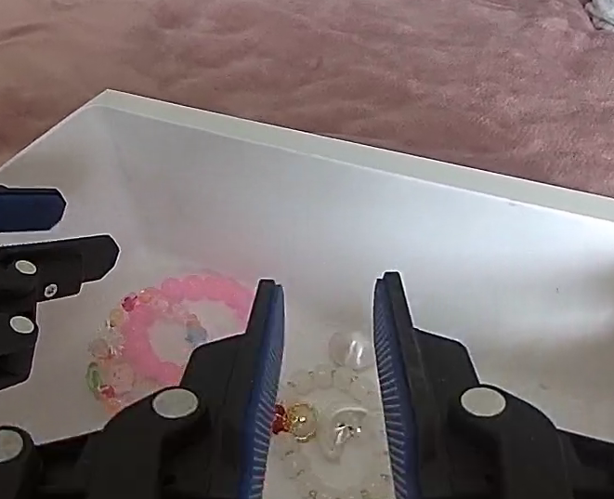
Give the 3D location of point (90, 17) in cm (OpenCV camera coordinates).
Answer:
(-23.2, -23.6, 53.5)

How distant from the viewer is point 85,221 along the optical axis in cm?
29.7

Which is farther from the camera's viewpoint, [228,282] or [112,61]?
[112,61]

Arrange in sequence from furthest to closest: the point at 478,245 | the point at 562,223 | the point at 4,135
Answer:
the point at 4,135 > the point at 478,245 > the point at 562,223

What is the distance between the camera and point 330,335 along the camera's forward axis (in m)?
0.280

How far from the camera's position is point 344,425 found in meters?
0.244

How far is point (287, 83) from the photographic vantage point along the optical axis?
0.459m

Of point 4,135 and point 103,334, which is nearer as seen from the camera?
point 103,334

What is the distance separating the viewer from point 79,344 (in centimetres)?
28.4

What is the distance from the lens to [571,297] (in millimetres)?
206

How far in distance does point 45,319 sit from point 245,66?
28.8cm

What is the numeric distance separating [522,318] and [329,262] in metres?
0.090

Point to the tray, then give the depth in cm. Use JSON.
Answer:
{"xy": [518, 216], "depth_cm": 19.4}

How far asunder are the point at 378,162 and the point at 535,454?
6.29 inches

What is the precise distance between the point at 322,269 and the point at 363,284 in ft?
0.069

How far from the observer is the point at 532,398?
0.241m

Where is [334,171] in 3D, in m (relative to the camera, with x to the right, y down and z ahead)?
(0.011, -0.030, 0.221)

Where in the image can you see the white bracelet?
[333,496]

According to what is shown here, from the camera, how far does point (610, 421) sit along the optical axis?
0.724ft
